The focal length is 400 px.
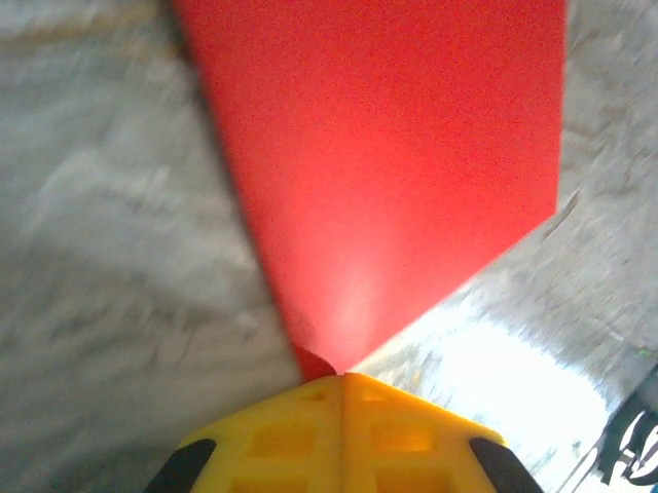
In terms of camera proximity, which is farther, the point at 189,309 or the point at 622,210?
the point at 622,210

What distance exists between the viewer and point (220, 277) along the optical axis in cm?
6.6

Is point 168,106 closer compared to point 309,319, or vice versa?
point 168,106

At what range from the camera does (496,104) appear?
0.317ft

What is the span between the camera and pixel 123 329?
0.194ft

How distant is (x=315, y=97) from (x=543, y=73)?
0.072 meters

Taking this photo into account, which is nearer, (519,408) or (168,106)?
(168,106)

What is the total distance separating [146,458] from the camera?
68mm

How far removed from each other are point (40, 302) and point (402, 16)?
7.3 centimetres

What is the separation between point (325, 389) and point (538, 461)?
18.8 cm

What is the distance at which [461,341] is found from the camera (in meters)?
0.121

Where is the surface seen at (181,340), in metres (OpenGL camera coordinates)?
(-0.025, -0.015, -0.065)

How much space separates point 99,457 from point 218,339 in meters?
0.025

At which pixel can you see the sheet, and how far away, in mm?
(391, 154), 81 mm

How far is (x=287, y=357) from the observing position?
0.081 meters

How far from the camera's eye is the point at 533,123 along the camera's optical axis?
0.358ft

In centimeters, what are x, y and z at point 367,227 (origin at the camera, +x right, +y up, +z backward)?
(0.7, 0.4, -8.3)

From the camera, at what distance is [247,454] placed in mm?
61
